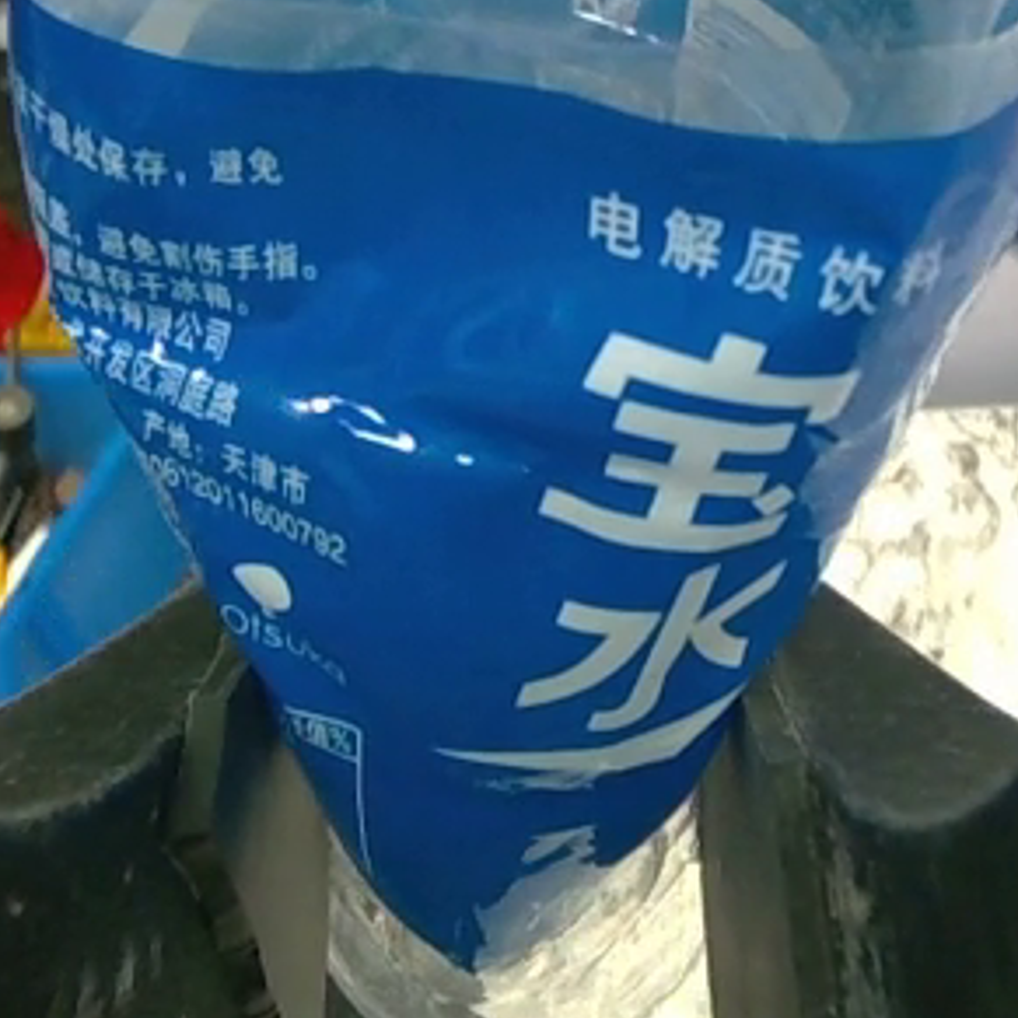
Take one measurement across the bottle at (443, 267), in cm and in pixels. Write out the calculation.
Physical size ≈ 5.2 cm
Edge pixels: (50, 267), (988, 267)
Apparent size = 988 − 50 = 938 px
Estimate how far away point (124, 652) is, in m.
0.09
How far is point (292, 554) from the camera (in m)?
0.08
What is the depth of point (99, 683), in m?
0.09
